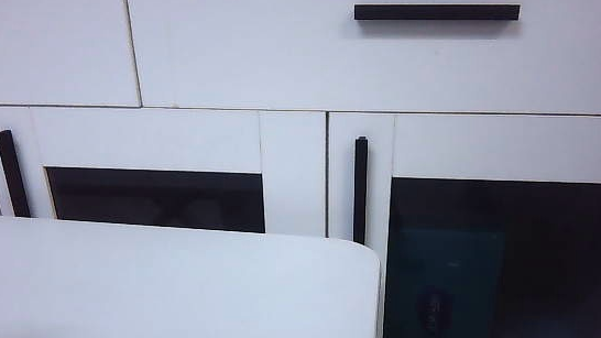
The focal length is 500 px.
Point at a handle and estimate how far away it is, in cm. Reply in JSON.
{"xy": [367, 11], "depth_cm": 46.7}
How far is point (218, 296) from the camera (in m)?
0.408
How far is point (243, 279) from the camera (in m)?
0.435
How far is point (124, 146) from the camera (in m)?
0.565
